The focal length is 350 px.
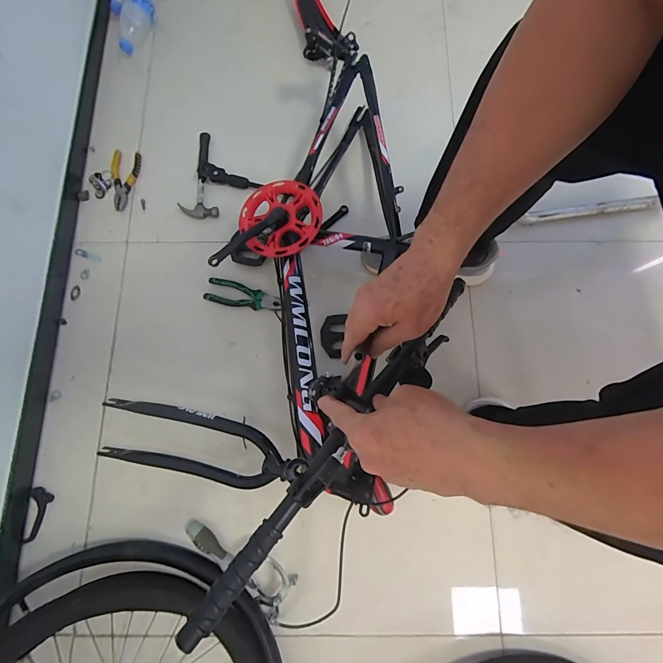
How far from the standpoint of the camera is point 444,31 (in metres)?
1.015

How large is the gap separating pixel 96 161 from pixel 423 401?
3.238 ft

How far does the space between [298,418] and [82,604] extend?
0.450m

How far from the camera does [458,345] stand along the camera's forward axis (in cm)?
77.8

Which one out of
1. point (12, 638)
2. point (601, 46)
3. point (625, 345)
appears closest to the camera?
point (601, 46)

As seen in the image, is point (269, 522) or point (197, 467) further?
point (197, 467)

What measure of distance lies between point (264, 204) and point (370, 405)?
51.3cm

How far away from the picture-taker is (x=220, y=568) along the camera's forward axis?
25.62 inches

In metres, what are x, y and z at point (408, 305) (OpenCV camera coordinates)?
(0.073, -0.025, 0.331)

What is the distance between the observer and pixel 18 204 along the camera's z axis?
0.664 metres

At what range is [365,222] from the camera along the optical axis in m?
0.839

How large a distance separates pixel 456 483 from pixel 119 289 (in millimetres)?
801

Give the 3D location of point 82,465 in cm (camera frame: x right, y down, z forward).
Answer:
(-49.8, 26.7, 69.4)

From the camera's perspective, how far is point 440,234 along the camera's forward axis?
0.310 m

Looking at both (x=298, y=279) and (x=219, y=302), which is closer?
(x=298, y=279)

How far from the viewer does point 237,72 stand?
992 millimetres

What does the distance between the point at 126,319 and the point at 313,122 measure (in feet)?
2.381

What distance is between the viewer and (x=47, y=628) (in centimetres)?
53.9

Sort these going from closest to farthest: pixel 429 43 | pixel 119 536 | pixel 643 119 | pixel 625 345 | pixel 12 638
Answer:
1. pixel 643 119
2. pixel 12 638
3. pixel 119 536
4. pixel 625 345
5. pixel 429 43

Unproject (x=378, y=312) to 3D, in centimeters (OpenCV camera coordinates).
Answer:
(4.6, -1.8, 33.9)

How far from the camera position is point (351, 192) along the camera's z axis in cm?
88.3

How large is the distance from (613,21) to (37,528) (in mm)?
1035

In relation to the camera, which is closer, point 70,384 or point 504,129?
point 504,129
